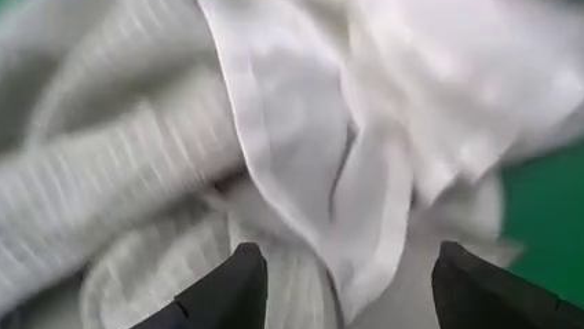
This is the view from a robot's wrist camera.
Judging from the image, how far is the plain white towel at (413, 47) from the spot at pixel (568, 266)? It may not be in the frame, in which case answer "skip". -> Approx. 13.5 centimetres
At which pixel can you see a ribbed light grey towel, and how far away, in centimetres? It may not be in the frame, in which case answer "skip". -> (68, 214), 19.1 centimetres
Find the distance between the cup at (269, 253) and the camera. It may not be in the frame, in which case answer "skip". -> skip
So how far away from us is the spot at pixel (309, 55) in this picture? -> Approx. 20.4 centimetres
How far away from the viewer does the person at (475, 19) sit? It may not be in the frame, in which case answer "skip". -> skip
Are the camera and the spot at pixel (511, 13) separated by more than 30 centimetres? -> No
